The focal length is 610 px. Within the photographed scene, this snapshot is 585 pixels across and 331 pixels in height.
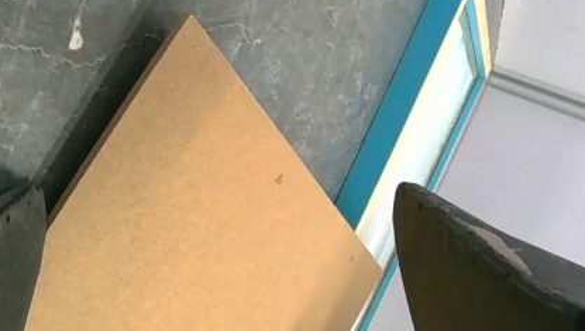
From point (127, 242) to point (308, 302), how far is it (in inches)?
7.85

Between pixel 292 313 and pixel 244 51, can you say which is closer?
pixel 244 51

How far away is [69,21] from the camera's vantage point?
13.0 cm

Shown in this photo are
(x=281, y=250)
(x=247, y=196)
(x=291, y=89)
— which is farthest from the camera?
(x=281, y=250)

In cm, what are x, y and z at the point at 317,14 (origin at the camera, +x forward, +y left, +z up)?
(25.5, -1.0, 6.4)

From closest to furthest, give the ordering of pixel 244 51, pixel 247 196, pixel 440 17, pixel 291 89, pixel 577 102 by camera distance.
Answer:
pixel 244 51, pixel 247 196, pixel 291 89, pixel 440 17, pixel 577 102

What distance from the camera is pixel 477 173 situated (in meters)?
0.994

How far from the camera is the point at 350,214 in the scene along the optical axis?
416 mm

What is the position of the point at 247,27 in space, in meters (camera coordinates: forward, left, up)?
(0.206, 0.016, 0.047)

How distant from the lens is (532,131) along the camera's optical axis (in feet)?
3.245

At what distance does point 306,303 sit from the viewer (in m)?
0.358

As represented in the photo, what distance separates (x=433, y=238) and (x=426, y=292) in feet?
0.040

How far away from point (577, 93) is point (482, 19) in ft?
1.720

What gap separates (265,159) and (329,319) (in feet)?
0.708

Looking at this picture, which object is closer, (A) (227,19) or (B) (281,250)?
(A) (227,19)

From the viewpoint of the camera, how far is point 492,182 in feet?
3.240

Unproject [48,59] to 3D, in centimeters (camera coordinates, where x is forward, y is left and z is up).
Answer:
(13.0, 5.5, 2.4)

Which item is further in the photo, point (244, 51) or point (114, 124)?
point (244, 51)

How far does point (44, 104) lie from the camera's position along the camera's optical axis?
0.135 metres

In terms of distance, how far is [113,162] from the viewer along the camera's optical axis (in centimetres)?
15.8

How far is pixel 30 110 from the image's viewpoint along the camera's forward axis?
0.132 m

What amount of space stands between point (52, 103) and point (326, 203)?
7.62 inches
